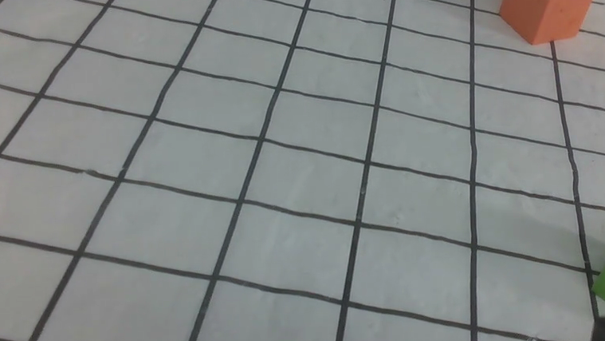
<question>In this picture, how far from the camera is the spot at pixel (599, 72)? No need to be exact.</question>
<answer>approx. 0.39 metres</answer>
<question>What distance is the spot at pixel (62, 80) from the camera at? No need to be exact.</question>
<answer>approx. 0.33 metres</answer>
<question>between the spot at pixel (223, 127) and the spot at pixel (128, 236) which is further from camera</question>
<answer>the spot at pixel (223, 127)</answer>
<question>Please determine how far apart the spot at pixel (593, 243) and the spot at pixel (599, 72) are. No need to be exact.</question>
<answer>approx. 0.14 metres</answer>
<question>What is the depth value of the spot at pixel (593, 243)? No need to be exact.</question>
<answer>approx. 0.29 metres</answer>
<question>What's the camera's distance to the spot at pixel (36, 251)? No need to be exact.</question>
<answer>approx. 0.26 metres</answer>
